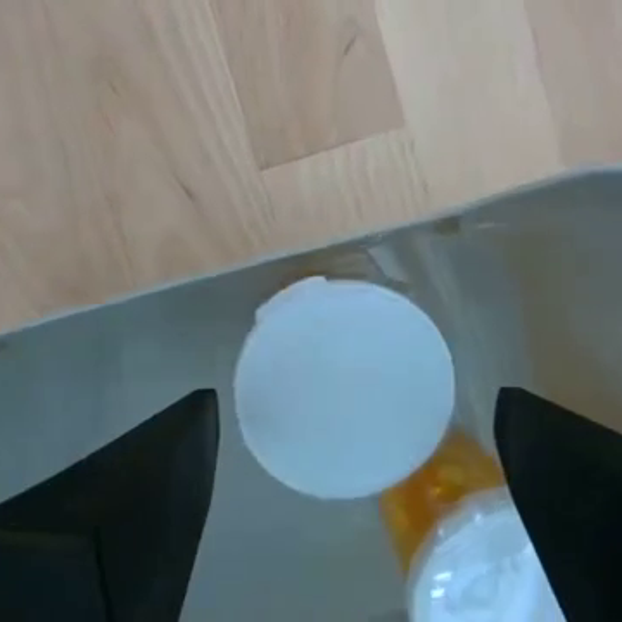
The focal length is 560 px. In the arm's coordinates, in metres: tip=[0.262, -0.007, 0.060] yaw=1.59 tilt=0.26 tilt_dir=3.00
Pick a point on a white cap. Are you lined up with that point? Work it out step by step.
White cap: pixel (342, 379)
Going straight down, the gripper lands at: (353, 405)
Offset right in the picture ≈ -0.003 m
Offset up in the picture ≈ 0.005 m
Picture right, in the arm's axes = (cos(yaw), sin(yaw)) = (cos(1.59), sin(1.59)) = (-0.019, 1.000)
Picture up, in the arm's axes = (-sin(yaw), cos(yaw)) = (-1.000, -0.019)
Move = offset right · picture right + offset up · picture up = -0.003 · (-0.019, 1.000) + 0.005 · (-1.000, -0.019) = (-0.005, -0.003) m
New position = tip + move = (0.262, -0.007) + (-0.005, -0.003) = (0.257, -0.010) m
Length of the move = √((-0.005)² + (-0.003)²) = 0.006 m
Lined up (within 0.02 m)? 0.006 < 0.02, so yes
